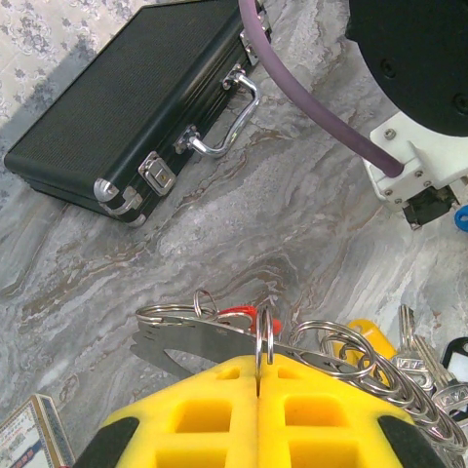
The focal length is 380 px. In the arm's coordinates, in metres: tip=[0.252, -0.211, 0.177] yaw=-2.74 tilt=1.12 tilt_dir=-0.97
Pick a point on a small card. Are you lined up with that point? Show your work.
Small card: at (17, 439)
Where the gripper would land, going straight down: (365, 454)
Error right in the image ≈ -0.247 m
Error up in the image ≈ 0.015 m
Image right, in the arm's axes = (cos(yaw), sin(yaw)) = (cos(-2.74), sin(-2.74)) = (-0.920, -0.391)
Image up, in the arm's axes = (-sin(yaw), cos(yaw)) = (0.391, -0.920)
Move = error right × image right + error up × image up = -0.247 × (-0.920, -0.391) + 0.015 × (0.391, -0.920) = (0.233, 0.083) m
Goal = tip + move = (0.252, -0.211) + (0.233, 0.083) = (0.485, -0.128) m
Distance to move = √(0.233² + 0.083²) = 0.247 m
Lined up (within 0.02 m)? 0.247 ≥ 0.02, so no
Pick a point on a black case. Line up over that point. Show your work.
Black case: at (129, 117)
Where the gripper would land, going straight down: (365, 454)
Error right in the image ≈ -0.169 m
Error up in the image ≈ 0.289 m
Image right, in the arm's axes = (cos(yaw), sin(yaw)) = (cos(-2.74), sin(-2.74)) = (-0.920, -0.391)
Image up, in the arm's axes = (-sin(yaw), cos(yaw)) = (0.391, -0.920)
Move = error right × image right + error up × image up = -0.169 × (-0.920, -0.391) + 0.289 × (0.391, -0.920) = (0.268, -0.200) m
Goal = tip + move = (0.252, -0.211) + (0.268, -0.200) = (0.520, -0.411) m
Distance to move = √(0.268² + (-0.200)²) = 0.334 m
Lined up to begin with (within 0.02 m)? 0.334 ≥ 0.02, so no
